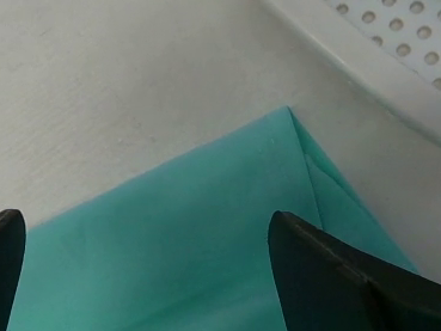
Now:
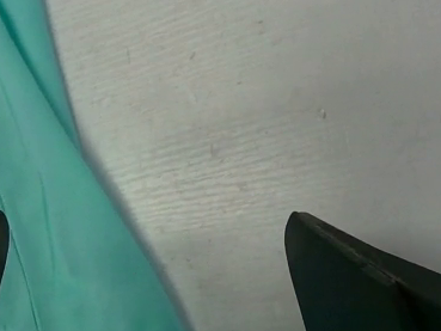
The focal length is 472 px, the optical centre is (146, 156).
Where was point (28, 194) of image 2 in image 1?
out of view
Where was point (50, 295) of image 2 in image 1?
out of view
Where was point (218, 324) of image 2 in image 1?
out of view
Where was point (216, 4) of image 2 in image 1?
hidden
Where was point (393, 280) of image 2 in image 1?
on the gripper
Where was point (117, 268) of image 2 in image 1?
out of view
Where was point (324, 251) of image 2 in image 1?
on the gripper
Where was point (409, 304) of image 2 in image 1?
on the gripper
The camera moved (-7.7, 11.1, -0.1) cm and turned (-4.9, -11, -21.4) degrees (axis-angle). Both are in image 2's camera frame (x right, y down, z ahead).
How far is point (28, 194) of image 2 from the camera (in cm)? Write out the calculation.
In image 1: out of view, so can't triangulate
Depth by eye ~ 26.1 cm
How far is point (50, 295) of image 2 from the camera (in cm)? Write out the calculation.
In image 1: out of view, so can't triangulate
Depth by eye ~ 24.7 cm
